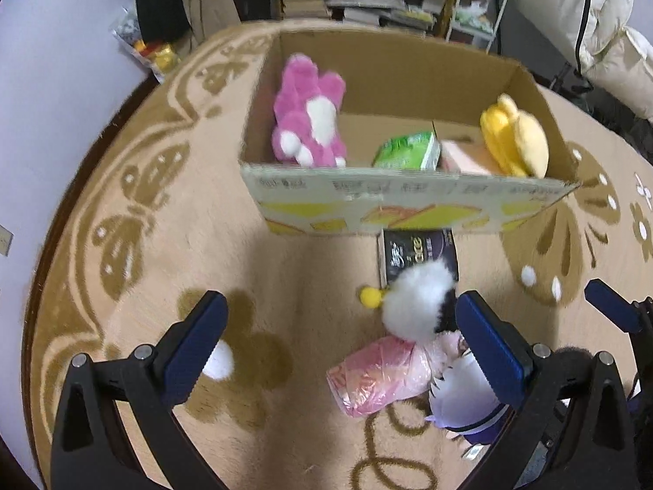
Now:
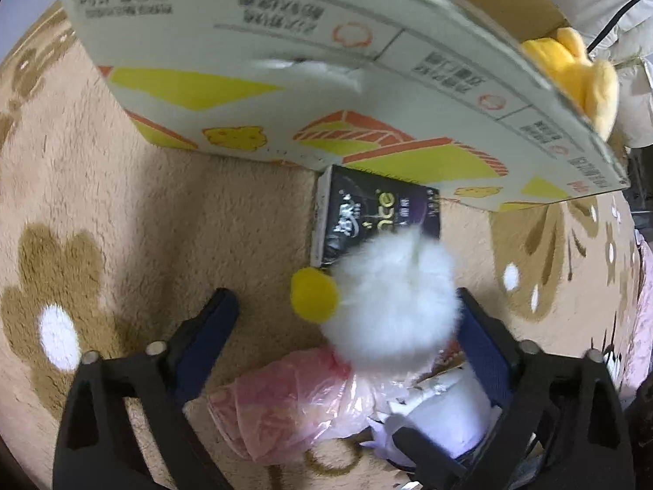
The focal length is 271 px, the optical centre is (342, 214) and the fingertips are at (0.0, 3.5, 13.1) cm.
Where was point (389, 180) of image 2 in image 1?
[417, 230]
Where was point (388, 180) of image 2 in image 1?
[417, 230]
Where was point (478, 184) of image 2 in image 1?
[473, 219]
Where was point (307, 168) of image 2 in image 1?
[371, 234]
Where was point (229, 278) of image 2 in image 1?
[335, 301]
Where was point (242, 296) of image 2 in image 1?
[343, 310]
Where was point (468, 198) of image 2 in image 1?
[475, 228]
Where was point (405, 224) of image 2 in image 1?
[431, 255]
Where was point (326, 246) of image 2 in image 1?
[387, 274]
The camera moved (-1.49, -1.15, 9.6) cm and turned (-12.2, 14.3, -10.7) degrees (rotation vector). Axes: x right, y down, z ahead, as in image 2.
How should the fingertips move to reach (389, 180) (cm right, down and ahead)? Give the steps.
Match in image 1: (417, 230)
Lens distortion: small
Corrected for the turn = (417, 230) rotated by (12.2, -14.3, 10.7) degrees = (349, 180)
Shift in x = 349 - 389 = -40 px
Pixels from centre = 349 - 342 = 7 px
Depth = (focal length * move right - pixels from centre * move ahead) / shift = (271 * (-1.49) - 7 * 9.6) / (-40) = (-403.79 - 67.2) / (-40) = -470.99 / (-40) = 11.8 cm
Right of the camera = (x - centre x) * depth / focal length = (389 - 342) * 11.8 / 271 = 2.0 cm
Down from the camera = (y - centre y) * depth / focal length = (180 - 214) * 11.8 / 271 = -1.5 cm
From the fingertips = (right, down, depth) - fingertips = (2.0, -1.5, 11.8) - (0.0, 3.5, 13.1) = (2.0, -5.0, -1.3) cm
Is that point where the fingertips would close? no
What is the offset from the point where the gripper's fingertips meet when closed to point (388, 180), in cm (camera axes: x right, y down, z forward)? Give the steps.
Match in image 1: (417, 230)
Lens distortion: too large to triangulate
Estimated depth ~ 12.6 cm
Right of the camera = (x - centre x) * depth / focal length = (388 - 342) * 12.6 / 271 = 2.1 cm
Down from the camera = (y - centre y) * depth / focal length = (180 - 214) * 12.6 / 271 = -1.6 cm
From the fingertips = (right, down, depth) - fingertips = (2.1, -1.6, 12.6) - (0.0, 3.5, 13.1) = (2.1, -5.1, -0.5) cm
Is that point where the fingertips would close? no
